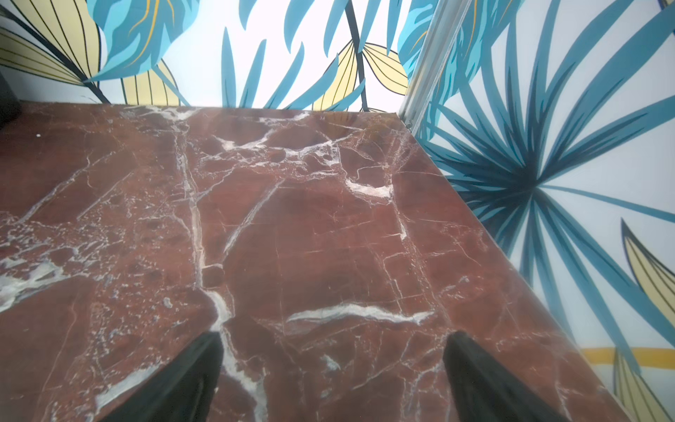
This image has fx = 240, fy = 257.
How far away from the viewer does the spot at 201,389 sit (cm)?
Estimated at 8.4 cm.

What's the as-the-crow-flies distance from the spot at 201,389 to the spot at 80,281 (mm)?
They're about 185 mm apart.

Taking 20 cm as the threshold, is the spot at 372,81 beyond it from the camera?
yes

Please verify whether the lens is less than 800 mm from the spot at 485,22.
yes

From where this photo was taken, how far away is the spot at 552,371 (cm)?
Around 20.4 cm.

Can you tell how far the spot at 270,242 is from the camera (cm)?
About 23.9 cm.

